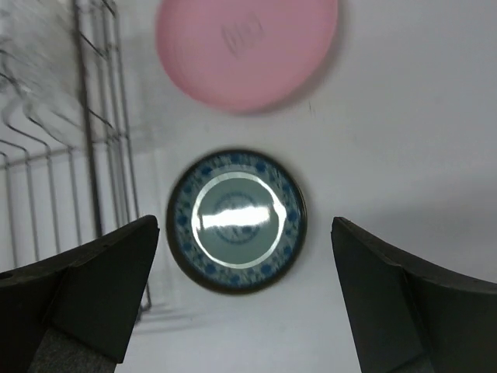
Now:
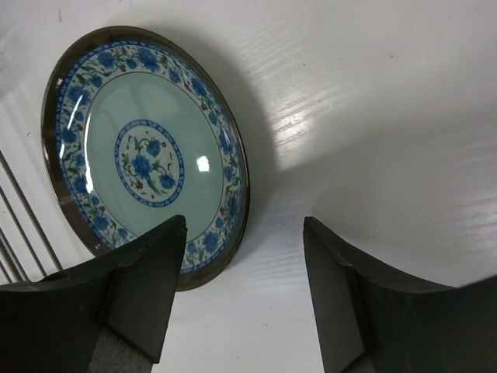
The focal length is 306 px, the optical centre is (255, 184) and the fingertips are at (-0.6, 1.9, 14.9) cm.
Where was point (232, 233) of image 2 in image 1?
[284, 264]
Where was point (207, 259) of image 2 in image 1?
[263, 279]
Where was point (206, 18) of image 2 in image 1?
[296, 157]
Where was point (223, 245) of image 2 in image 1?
[276, 271]
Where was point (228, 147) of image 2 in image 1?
[293, 219]
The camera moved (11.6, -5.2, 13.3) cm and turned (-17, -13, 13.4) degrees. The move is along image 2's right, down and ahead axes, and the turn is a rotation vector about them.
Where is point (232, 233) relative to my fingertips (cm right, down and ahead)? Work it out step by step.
Same point in image 1: (284, 264)
Lens distortion: small
Corrected for the turn = (284, 264) rotated by (17, 13, -13.4) degrees = (363, 156)
Shift in x = 363 - 232 = 131 px
Pixels from centre = 363 - 255 = 108 px
Depth = (focal length · move right - pixels from centre · move ahead) / shift = (306 · 11.6 - 108 · 13.3) / 131 = (3549.6 - 1436.4) / 131 = 2113.2 / 131 = 16.1 cm
Right of the camera = (x - centre x) · depth / focal length = (232 - 255) · 16.1 / 306 = -1.2 cm
Down from the camera = (y - centre y) · depth / focal length = (233 - 184) · 16.1 / 306 = 2.6 cm
Offset = (right, down, depth) - fingertips = (-1.2, 2.6, 16.1) - (-0.6, 1.9, 14.9) = (-0.6, 0.7, 1.2) cm
Would the fingertips close on that exact spot? maybe
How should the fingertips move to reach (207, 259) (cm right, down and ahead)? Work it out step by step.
Same point in image 1: (263, 279)
Lens distortion: small
Corrected for the turn = (263, 279) rotated by (17, 13, -13.4) degrees = (343, 175)
Shift in x = 343 - 207 = 136 px
Pixels from centre = 343 - 255 = 88 px
Depth = (focal length · move right - pixels from centre · move ahead) / shift = (306 · 11.6 - 88 · 13.3) / 136 = (3549.6 - 1170.4) / 136 = 2379.2 / 136 = 17.5 cm
Right of the camera = (x - centre x) · depth / focal length = (207 - 255) · 17.5 / 306 = -2.7 cm
Down from the camera = (y - centre y) · depth / focal length = (259 - 184) · 17.5 / 306 = 4.3 cm
Offset = (right, down, depth) - fingertips = (-2.7, 4.3, 17.5) - (-0.6, 1.9, 14.9) = (-2.1, 2.4, 2.6) cm
Would the fingertips close on that exact spot? no
